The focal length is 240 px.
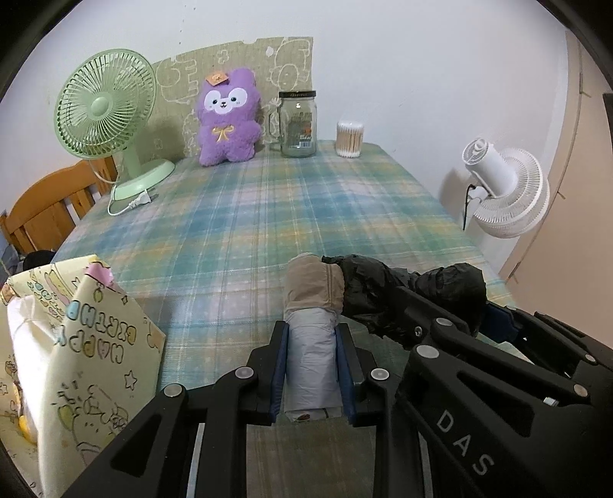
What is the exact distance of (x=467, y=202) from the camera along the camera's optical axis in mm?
514

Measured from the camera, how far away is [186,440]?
0.051m

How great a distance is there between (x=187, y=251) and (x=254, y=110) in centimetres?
34.0

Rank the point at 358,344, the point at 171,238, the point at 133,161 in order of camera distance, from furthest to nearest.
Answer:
1. the point at 133,161
2. the point at 171,238
3. the point at 358,344

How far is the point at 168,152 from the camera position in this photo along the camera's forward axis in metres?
0.470

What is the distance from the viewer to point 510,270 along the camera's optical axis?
0.891m

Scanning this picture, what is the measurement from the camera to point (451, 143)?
0.538 metres

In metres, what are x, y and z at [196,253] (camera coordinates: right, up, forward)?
(-0.124, 0.016, 0.239)

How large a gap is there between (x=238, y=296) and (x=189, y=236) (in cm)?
12.1

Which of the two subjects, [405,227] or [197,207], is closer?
[405,227]

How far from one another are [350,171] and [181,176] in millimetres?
336

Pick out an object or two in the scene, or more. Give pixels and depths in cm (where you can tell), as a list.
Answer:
- tabletop (268, 215): 28.8 cm
- yellow paper bag (88, 345)
- white fan (505, 192): 43.3 cm
- glass jar (297, 125)
- green fan (105, 111)
- purple plush toy (227, 119): 36.9 cm

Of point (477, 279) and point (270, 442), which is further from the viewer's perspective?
point (270, 442)

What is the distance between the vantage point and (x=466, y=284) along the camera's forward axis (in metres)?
0.097

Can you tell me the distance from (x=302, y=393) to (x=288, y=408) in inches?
0.43

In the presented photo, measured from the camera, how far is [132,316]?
0.395ft

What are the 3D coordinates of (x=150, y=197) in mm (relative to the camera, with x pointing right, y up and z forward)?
(-291, 130, 348)

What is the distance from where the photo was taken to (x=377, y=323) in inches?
4.88
